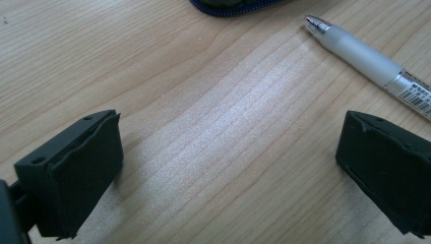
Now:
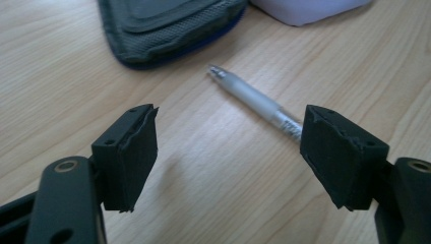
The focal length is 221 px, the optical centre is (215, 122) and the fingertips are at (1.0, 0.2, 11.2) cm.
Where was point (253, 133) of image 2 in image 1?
[361, 99]
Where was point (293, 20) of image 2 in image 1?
out of view
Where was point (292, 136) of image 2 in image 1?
[417, 105]
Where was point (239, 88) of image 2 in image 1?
[346, 45]
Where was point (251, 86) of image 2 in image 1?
[362, 43]
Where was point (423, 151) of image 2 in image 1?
out of view
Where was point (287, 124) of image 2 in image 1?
[414, 89]
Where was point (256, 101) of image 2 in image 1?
[368, 61]
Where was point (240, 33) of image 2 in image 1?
out of view
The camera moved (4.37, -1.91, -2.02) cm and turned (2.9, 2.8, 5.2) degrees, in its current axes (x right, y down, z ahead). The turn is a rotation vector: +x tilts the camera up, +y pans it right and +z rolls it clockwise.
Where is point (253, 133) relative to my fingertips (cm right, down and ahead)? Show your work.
Match in image 1: (361, 99)
Lens distortion: small
With the camera's turn undone = (361, 99) rotated by (-2.9, -2.8, -5.2) degrees = (343, 99)
Disparity in x = 343 - 253 = 90 px
Pixels from centre = 343 - 215 = 128 px
Depth = (focal length · move right - pixels from centre · move ahead) / disparity = (221 · 4.37 - 128 · (-2.02)) / 90 = (965.77 - (-258.56)) / 90 = 1224.33 / 90 = 13.6 cm
Right of the camera = (x - centre x) · depth / focal length = (253 - 215) · 13.6 / 221 = 2.3 cm
Down from the camera = (y - centre y) · depth / focal length = (133 - 122) · 13.6 / 221 = 0.7 cm
Offset = (right, down, depth) - fingertips = (2.3, 0.7, 13.6) - (1.0, 0.2, 11.2) = (1.3, 0.5, 2.4) cm
Between the fingers? no
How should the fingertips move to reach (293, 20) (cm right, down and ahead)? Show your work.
Match in image 1: out of view, so can't triangulate
Estimated depth ≈ 16.9 cm
Right of the camera = (x - centre x) · depth / focal length = (293 - 215) · 16.9 / 221 = 6.0 cm
Down from the camera = (y - centre y) · depth / focal length = (20 - 122) · 16.9 / 221 = -7.8 cm
Offset = (right, down, depth) - fingertips = (6.0, -7.8, 16.9) - (1.0, 0.2, 11.2) = (5.0, -8.0, 5.7) cm
Between the fingers? no
